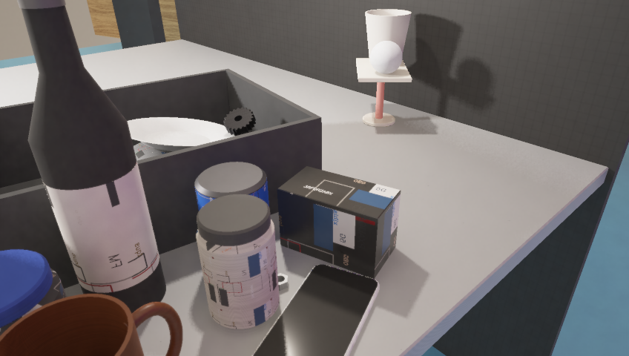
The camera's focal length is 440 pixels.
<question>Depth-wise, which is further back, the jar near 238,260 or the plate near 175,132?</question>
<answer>The plate</answer>
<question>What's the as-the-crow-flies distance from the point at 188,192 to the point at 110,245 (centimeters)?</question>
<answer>13.2 cm</answer>
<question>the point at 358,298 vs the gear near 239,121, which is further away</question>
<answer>The gear near 239,121</answer>
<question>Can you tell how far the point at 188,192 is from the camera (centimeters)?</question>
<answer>50.4 cm</answer>
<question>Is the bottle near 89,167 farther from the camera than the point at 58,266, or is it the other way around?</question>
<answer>The point at 58,266</answer>
